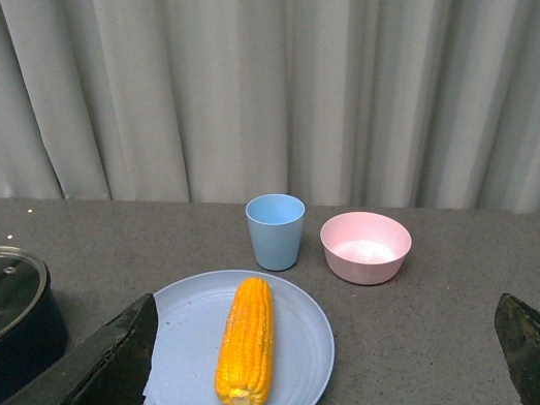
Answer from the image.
<question>Need depth of pixel [101, 270] from the camera. Round it. Tell me briefly.</question>
<answer>It's 57cm away.</answer>
<question>Can you see whether pixel [366, 339] or pixel [338, 139] is farther from the camera? Tell me briefly.</question>
<answer>Probably pixel [338, 139].</answer>
<question>Tell me the distance between pixel [204, 47] and pixel [101, 270]. Round it. Tell me briefly.</question>
<answer>roughly 34cm</answer>
<question>Give me the depth of pixel [204, 47]. Round it. Tell me briefly.</question>
<answer>Somewhere near 59cm.</answer>
<question>Pixel [49, 13] and pixel [190, 179]: which is further from the camera? Tell me briefly.</question>
<answer>Pixel [190, 179].</answer>
<question>what depth is pixel [451, 147] at
Round it. Tell me briefly.</question>
<answer>Its depth is about 66cm.</answer>
<question>What is the true 3D distance from pixel [49, 13] to pixel [366, 339]? Round it. Tell me briefly.</question>
<answer>I'd say 60cm.</answer>
<question>How far does pixel [451, 147] sit from pixel [338, 139]? Round it. Tell me briefly.</question>
<answer>Around 19cm, point to point.</answer>
